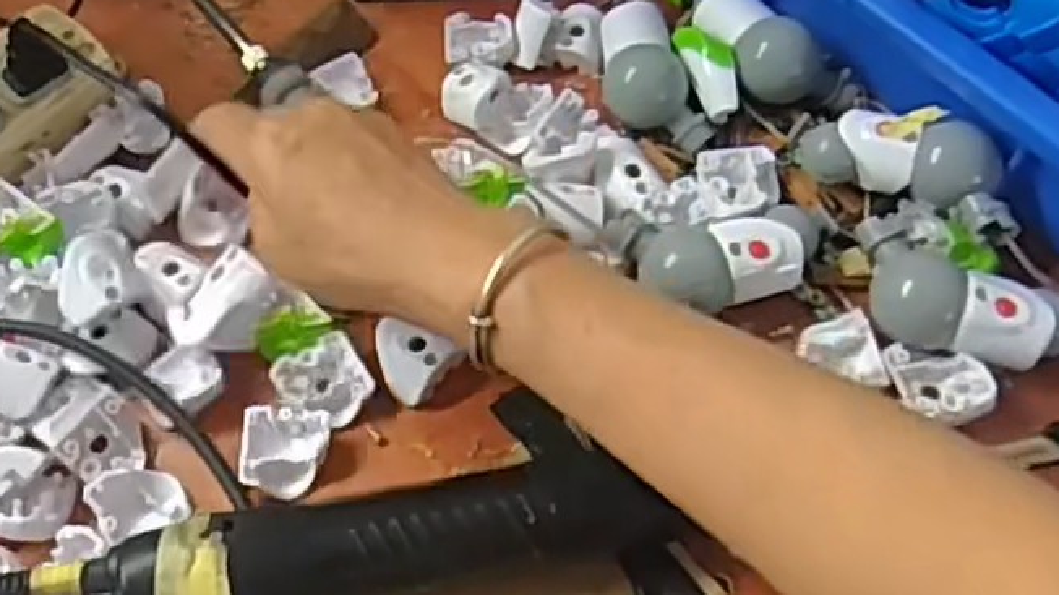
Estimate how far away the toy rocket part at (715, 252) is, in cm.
45.1
